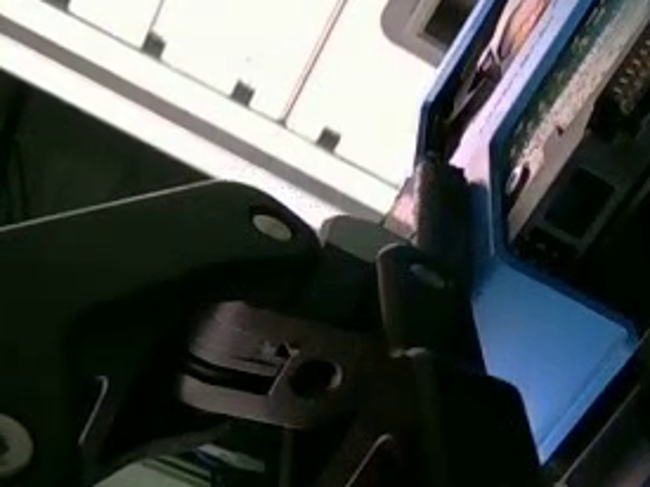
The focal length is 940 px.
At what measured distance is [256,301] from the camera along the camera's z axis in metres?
0.11

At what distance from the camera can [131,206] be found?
0.10 m

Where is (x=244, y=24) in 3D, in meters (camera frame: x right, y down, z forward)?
(-0.031, -0.087, 0.393)

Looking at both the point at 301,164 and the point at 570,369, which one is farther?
the point at 301,164

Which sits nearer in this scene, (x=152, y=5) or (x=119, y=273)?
(x=119, y=273)

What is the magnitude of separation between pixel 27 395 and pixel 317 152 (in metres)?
0.34

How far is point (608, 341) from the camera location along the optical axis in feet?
0.41

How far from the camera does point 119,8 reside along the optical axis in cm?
39.8

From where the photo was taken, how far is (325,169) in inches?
16.38

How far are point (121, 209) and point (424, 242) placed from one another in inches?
1.73

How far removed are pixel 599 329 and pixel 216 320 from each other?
0.171 ft

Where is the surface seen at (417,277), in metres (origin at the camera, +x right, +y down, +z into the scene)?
(0.011, 0.004, 0.113)

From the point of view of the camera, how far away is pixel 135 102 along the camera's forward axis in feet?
1.36

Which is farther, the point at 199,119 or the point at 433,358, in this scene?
the point at 199,119

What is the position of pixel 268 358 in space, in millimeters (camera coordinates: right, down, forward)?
(-6, 13, 107)

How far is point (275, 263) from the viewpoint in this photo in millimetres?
106

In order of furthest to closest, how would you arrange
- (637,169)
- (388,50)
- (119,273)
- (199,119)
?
1. (199,119)
2. (388,50)
3. (637,169)
4. (119,273)

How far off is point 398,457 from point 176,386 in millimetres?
30

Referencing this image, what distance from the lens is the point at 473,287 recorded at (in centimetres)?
12.6

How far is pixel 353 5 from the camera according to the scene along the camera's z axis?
38.3cm

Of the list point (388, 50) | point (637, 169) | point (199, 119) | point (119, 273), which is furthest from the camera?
point (199, 119)

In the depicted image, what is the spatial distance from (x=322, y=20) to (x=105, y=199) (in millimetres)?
1022
